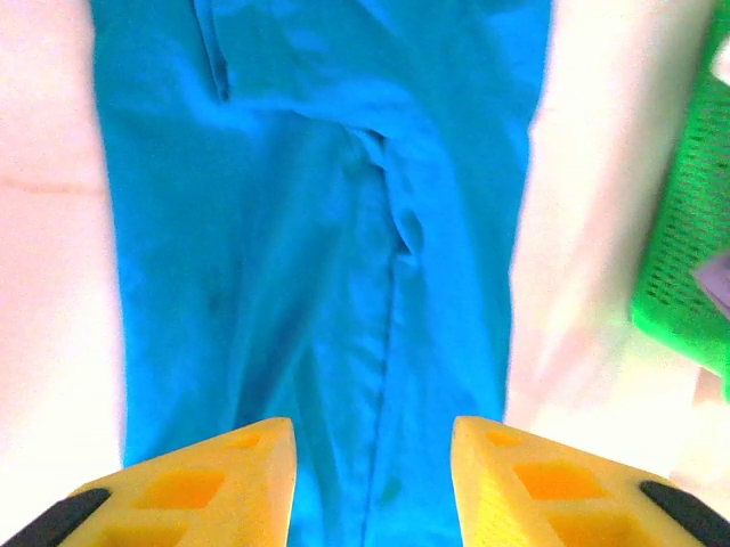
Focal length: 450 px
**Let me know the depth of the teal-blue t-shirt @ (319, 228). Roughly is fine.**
The camera is 0.20 m from the teal-blue t-shirt @ (319, 228).

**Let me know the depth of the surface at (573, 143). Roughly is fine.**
The camera is 0.30 m from the surface at (573, 143).

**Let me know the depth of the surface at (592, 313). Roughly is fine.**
The camera is 0.37 m from the surface at (592, 313).

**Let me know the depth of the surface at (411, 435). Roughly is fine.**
The camera is 0.26 m from the surface at (411, 435).

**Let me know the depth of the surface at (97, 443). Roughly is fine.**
The camera is 0.17 m from the surface at (97, 443).

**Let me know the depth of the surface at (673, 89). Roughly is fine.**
The camera is 0.36 m from the surface at (673, 89).

